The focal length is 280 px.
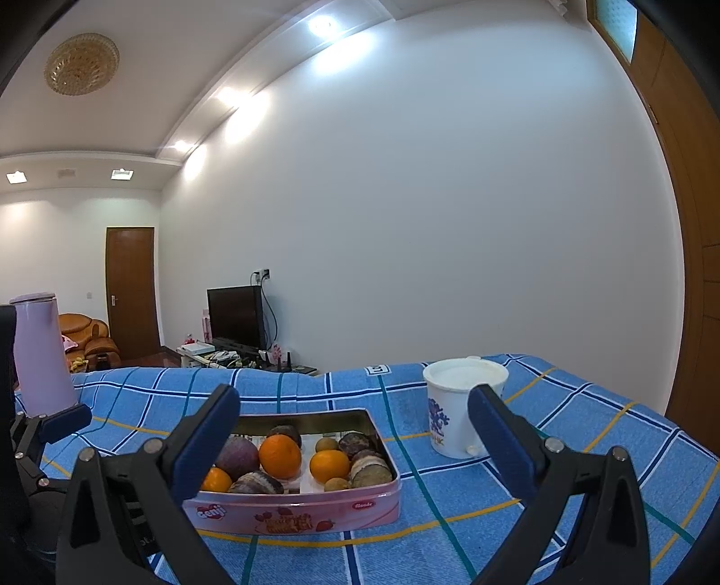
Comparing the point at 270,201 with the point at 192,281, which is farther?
the point at 192,281

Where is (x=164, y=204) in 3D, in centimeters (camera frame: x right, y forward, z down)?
(-306.1, 352.4, -170.5)

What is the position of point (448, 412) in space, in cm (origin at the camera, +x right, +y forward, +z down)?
(10.1, 25.8, 10.8)

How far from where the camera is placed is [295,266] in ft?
5.687

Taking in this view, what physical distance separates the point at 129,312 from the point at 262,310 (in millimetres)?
3261

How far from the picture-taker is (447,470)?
24.1 cm

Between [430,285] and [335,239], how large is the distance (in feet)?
2.002

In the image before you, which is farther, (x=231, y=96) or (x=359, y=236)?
(x=231, y=96)

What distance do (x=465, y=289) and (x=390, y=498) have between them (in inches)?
42.21

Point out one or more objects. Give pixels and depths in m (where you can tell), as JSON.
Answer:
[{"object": "pink tin", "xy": [296, 513], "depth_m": 0.165}, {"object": "purple round fruit", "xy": [238, 459], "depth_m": 0.223}, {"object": "lilac kettle", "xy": [41, 355]}, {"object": "white printed mug", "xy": [458, 404], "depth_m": 0.249}]

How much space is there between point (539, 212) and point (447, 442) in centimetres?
103.1

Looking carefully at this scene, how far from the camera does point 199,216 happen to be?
2615 millimetres

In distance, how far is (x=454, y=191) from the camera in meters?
1.085

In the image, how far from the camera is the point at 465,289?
1116mm

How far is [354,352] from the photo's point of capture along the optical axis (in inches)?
59.51

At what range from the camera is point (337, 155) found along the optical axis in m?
1.458

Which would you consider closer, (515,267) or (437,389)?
(437,389)

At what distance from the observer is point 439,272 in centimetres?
118.1
